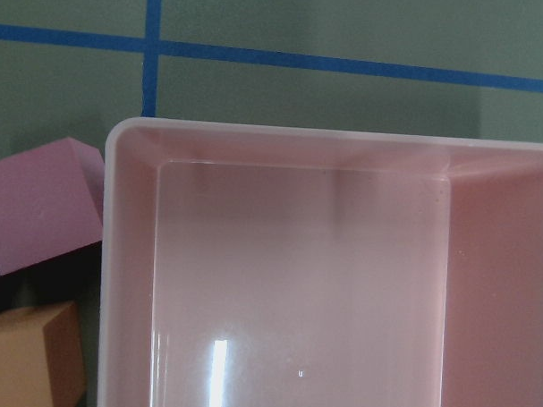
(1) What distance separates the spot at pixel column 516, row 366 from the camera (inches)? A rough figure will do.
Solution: Its depth is about 10in.
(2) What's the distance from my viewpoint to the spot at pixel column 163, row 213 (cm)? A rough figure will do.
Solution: Estimated at 29cm.
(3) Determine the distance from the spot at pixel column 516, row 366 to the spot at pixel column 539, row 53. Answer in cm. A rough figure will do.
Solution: Somewhere around 24cm.
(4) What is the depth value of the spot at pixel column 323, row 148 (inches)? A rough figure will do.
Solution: The spot at pixel column 323, row 148 sits about 9in away.
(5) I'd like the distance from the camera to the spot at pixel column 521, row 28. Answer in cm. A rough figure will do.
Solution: Its depth is about 33cm.
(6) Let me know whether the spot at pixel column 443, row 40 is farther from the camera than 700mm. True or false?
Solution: false
